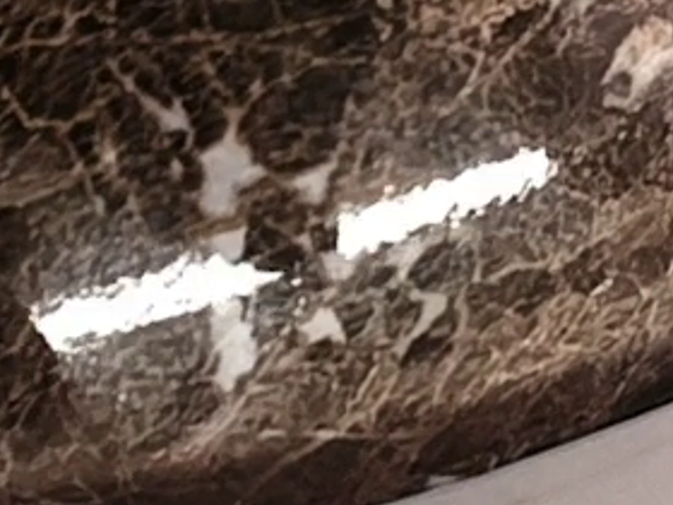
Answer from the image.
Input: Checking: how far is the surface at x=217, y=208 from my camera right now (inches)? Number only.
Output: 4.1
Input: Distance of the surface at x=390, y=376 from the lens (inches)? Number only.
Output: 5.1
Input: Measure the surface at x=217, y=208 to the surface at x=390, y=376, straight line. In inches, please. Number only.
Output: 1.7
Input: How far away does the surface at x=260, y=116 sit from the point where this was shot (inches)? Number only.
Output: 3.9
